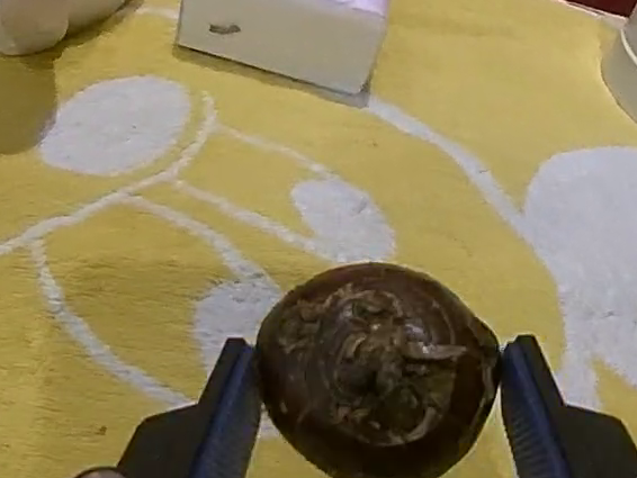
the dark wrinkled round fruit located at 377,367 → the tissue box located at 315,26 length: 21.7cm
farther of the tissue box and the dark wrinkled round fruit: the tissue box
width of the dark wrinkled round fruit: 4.1cm
